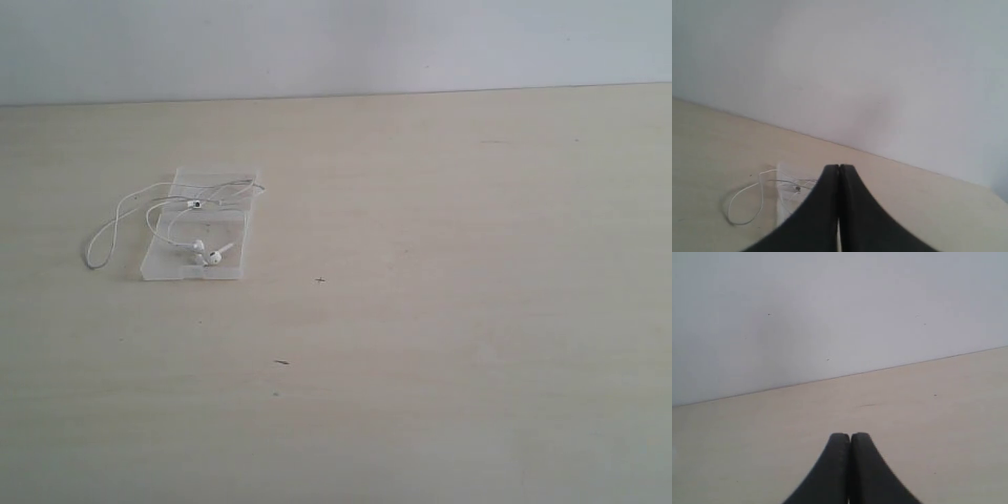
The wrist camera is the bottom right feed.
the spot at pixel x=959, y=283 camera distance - 62 cm
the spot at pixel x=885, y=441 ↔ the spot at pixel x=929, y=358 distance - 27 cm
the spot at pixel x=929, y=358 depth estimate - 70 cm
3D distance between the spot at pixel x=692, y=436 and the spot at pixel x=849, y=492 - 62 cm
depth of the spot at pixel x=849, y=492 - 10 cm
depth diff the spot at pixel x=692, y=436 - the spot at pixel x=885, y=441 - 15 cm
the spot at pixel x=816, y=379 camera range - 76 cm
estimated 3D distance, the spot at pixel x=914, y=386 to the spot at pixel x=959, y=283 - 21 cm
